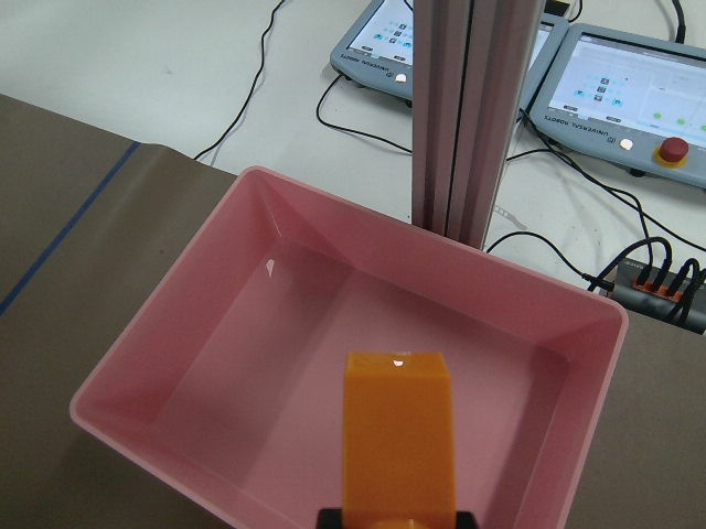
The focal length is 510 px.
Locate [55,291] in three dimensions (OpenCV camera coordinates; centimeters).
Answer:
(-30.8, 3.0, 52.6)

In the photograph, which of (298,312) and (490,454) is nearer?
(490,454)

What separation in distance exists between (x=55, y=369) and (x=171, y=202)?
0.671ft

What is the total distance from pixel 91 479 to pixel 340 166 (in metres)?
0.464

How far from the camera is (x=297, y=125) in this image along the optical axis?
2.453 ft

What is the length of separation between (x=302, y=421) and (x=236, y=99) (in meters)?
0.541

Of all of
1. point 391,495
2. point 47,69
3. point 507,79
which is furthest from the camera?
point 47,69

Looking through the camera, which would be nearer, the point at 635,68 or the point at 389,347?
the point at 389,347

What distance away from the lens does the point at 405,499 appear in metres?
0.127

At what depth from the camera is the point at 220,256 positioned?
17.73 inches

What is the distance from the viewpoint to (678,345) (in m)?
0.435

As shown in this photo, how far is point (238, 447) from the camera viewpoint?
0.428m

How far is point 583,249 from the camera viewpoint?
60.5 cm

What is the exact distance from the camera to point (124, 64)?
0.854m

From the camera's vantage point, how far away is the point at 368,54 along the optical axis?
758 millimetres

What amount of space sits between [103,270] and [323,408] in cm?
28.0

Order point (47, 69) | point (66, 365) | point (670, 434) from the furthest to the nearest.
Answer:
point (47, 69) → point (66, 365) → point (670, 434)

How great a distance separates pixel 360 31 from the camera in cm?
78.5

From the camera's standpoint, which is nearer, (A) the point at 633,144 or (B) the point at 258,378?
(B) the point at 258,378

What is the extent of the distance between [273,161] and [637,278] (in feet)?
1.575

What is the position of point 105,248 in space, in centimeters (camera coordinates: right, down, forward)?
(-26.6, -1.5, 54.6)

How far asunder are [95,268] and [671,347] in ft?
1.821

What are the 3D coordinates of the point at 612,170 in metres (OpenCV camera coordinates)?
(0.329, -0.118, 0.648)
